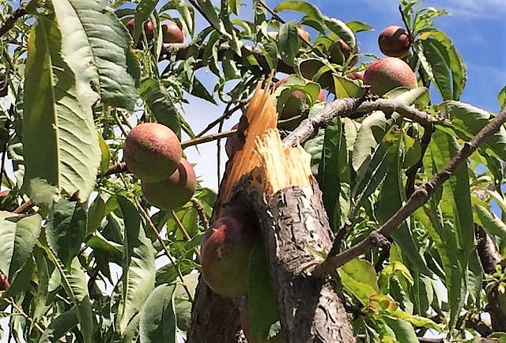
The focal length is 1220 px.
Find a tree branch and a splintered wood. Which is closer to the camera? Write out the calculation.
Tree branch: pixel (354, 113), depth ≈ 102.0 cm
Splintered wood: pixel (267, 151), depth ≈ 92.0 cm
Comparison: 92.0 < 102.0
Answer: splintered wood
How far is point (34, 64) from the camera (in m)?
0.81
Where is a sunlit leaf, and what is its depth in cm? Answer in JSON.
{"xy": [56, 121], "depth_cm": 80.5}
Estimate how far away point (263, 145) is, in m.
0.94
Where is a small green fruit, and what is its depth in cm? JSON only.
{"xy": [228, 255], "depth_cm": 90.4}
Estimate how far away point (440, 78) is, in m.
1.29
